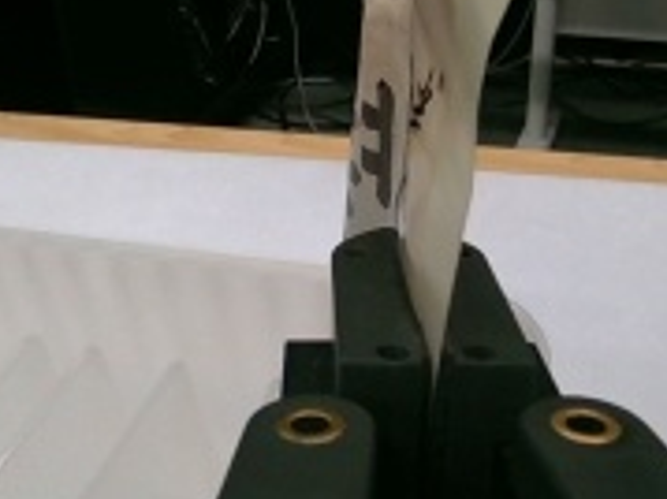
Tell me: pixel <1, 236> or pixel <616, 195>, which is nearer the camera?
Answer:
pixel <1, 236>
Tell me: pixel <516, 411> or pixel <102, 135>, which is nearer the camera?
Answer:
pixel <516, 411>
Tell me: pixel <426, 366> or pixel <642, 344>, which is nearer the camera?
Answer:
pixel <426, 366>
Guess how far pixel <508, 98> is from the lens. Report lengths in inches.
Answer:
77.3
